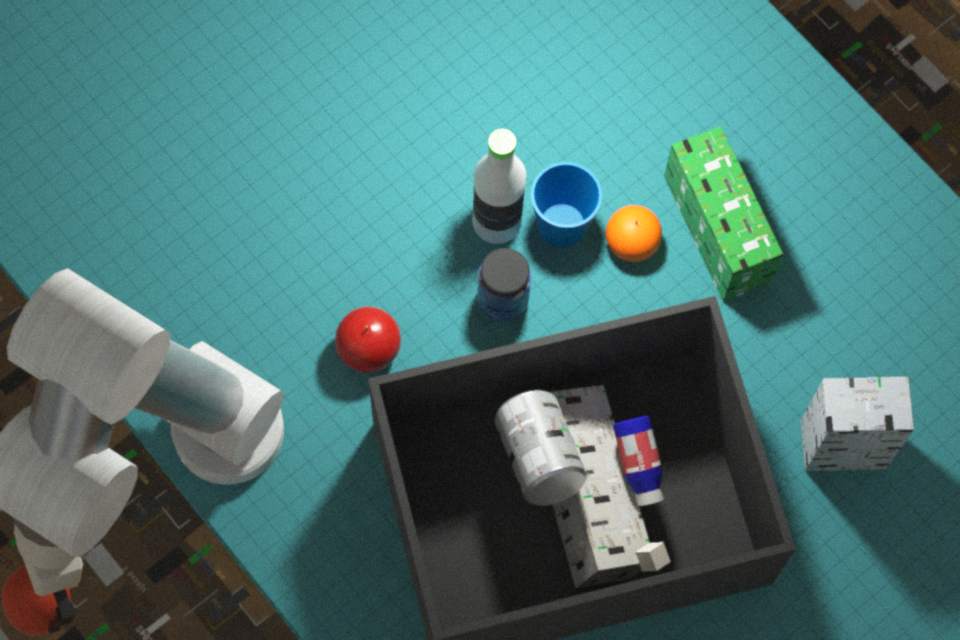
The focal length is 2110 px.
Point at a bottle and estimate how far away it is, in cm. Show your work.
Pixel: (499, 190)
Opposite edges: (474, 185), (524, 187)
Apparent span = √((524 - 474)² + (187 - 185)²) = 50 px
True span ≈ 5.8 cm
Distance = focal length × true span / apparent span = 2110 × 5.8 / 50 = 244.8 cm
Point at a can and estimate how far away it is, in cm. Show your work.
Pixel: (540, 448)
Opposite edges: (519, 394), (562, 500)
Apparent span = √((562 - 519)² + (500 - 394)²) = 114 px
True span ≈ 12.6 cm
Distance = focal length × true span / apparent span = 2110 × 12.6 / 114 = 233.2 cm
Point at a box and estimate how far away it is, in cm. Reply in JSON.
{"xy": [604, 498], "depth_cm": 237.5}
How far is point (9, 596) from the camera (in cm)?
214.0
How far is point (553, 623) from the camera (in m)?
2.31
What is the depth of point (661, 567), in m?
2.43
